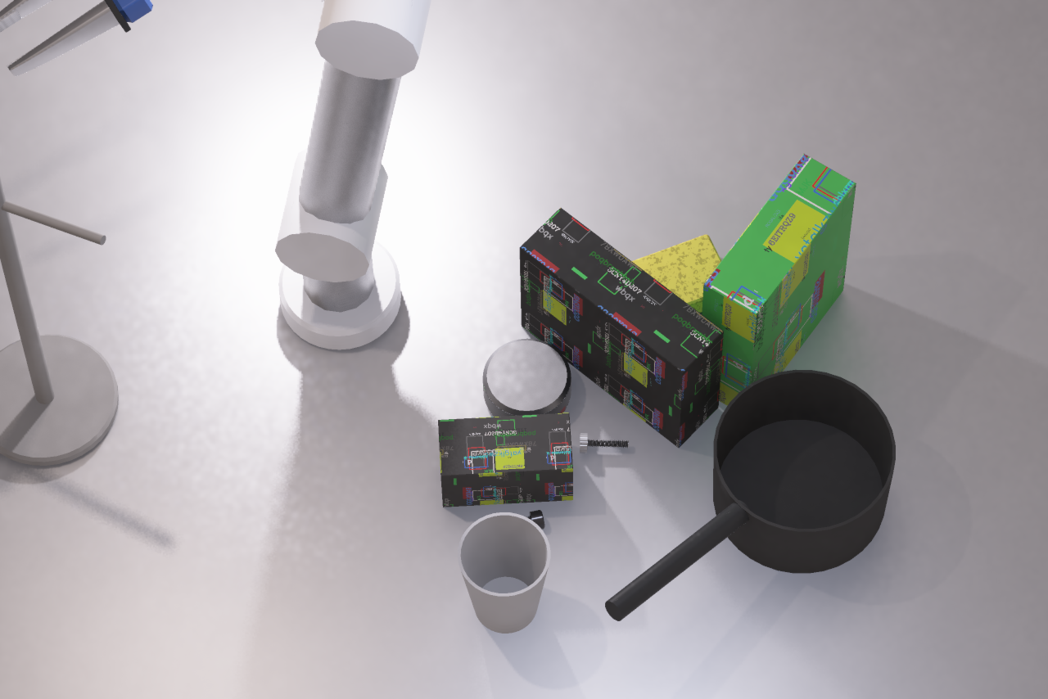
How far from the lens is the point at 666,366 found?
3.652 metres

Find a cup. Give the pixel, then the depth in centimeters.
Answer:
[504,569], 369.2 centimeters

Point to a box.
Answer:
(506, 460)

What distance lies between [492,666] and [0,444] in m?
0.525

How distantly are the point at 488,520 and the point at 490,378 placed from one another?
19.9 cm

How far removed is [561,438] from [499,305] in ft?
0.662

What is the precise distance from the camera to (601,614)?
3688 mm

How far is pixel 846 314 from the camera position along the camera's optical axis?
3839 millimetres

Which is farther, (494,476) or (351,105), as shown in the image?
(494,476)

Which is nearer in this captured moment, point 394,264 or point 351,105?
point 351,105

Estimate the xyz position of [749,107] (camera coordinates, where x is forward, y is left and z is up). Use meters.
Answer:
(3.954, -0.227, 0.243)

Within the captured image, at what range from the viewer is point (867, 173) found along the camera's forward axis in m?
3.916

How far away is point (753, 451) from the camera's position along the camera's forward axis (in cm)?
376.3

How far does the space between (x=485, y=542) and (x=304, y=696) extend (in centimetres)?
22.1

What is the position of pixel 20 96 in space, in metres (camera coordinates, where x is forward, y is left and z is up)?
(3.970, 0.509, 0.255)

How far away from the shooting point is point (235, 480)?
376.0 cm

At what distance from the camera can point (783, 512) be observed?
3732 millimetres

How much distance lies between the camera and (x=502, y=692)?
3651mm

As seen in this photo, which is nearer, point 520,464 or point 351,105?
point 351,105
